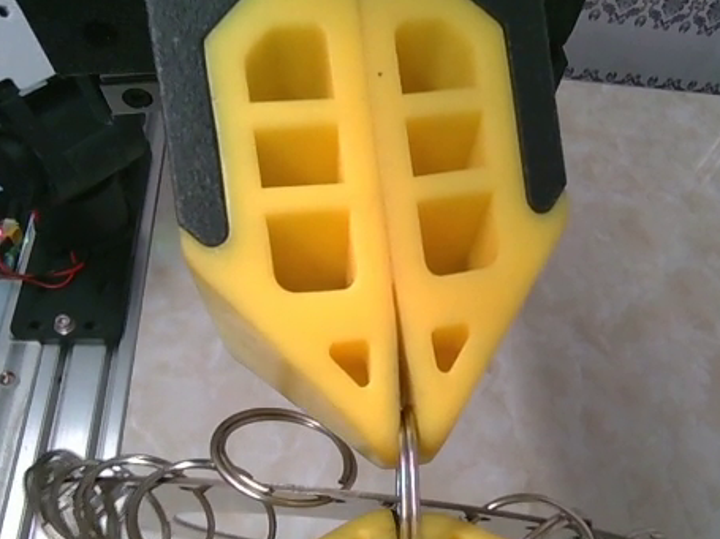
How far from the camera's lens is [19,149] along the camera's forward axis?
0.381 metres

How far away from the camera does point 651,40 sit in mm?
756

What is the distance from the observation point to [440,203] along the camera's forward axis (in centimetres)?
8.2

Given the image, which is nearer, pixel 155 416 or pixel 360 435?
pixel 360 435

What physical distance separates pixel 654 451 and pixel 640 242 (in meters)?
0.211

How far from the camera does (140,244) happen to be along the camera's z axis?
502 mm

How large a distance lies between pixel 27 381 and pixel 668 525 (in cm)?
45.4

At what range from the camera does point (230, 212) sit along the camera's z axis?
3.10 inches

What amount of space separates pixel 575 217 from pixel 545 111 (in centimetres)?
53.0

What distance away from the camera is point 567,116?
0.672m

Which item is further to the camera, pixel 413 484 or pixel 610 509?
pixel 610 509

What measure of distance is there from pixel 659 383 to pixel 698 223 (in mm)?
205

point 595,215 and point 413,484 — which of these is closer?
point 413,484

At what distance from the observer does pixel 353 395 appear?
0.078 metres

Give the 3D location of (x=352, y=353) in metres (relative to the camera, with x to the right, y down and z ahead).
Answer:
(-0.001, 0.011, 0.080)

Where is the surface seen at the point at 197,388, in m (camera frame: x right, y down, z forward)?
(-0.112, 0.083, 0.437)

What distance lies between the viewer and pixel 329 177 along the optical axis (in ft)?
0.288

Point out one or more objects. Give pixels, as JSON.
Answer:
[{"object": "thin steel keyring", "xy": [409, 481]}]
